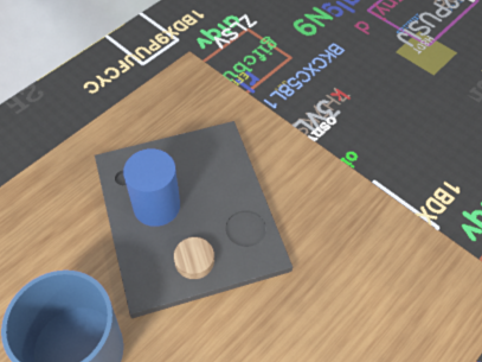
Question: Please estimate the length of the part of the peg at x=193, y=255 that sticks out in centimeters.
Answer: ~1.2 centimeters

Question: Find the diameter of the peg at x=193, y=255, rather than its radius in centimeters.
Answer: ~3.5 centimeters

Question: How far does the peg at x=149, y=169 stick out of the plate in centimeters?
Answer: ~6.1 centimeters

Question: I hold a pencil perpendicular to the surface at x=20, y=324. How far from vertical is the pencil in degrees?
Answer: ~88 deg

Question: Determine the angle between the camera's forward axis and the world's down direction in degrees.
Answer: ~33 deg

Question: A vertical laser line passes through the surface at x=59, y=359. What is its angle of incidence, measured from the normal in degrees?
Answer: ~0 deg

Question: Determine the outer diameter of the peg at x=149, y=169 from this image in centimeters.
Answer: ~4.5 centimeters

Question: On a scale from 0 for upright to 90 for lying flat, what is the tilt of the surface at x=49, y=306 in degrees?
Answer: ~2 deg

